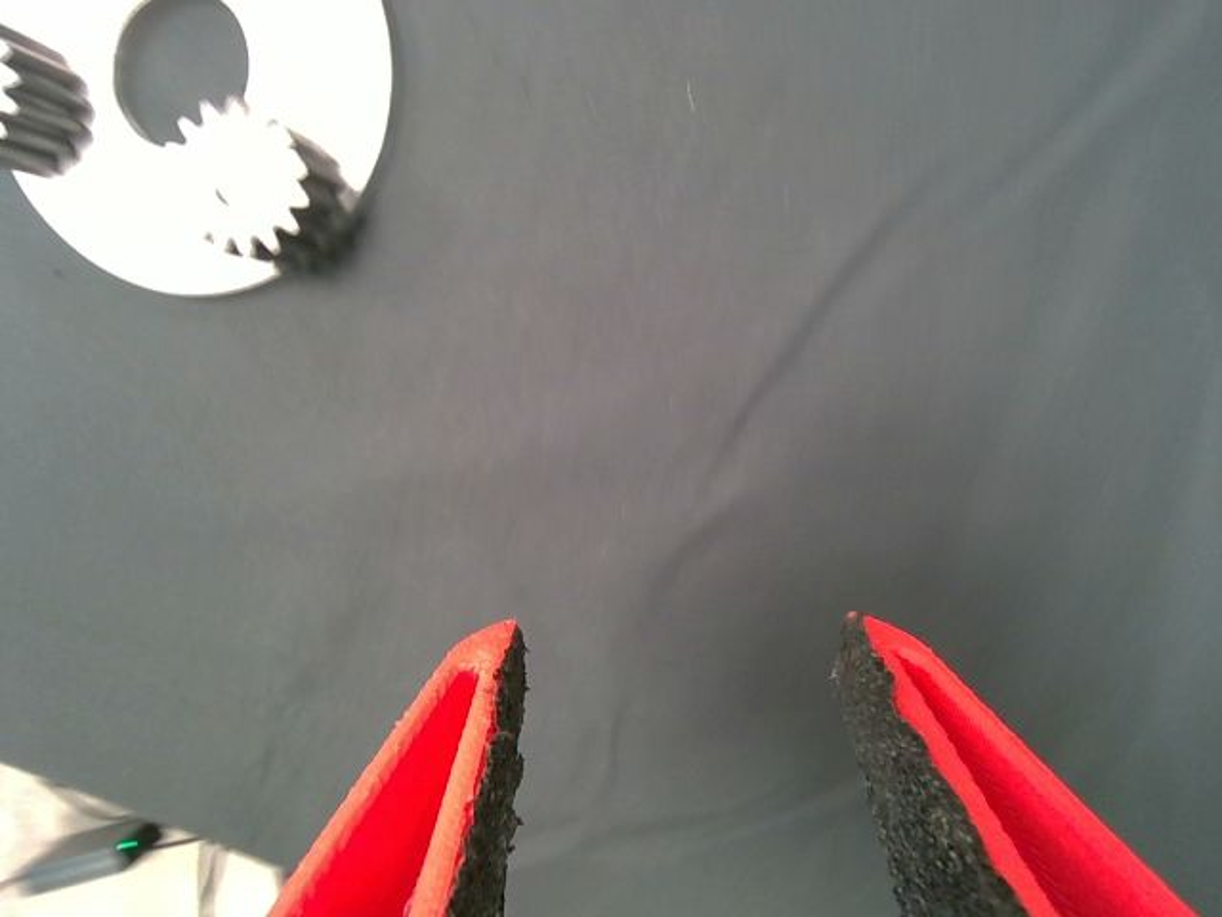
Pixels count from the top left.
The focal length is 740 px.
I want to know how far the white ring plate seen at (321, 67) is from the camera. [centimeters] 23.1
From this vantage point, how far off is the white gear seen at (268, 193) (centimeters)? 21.7
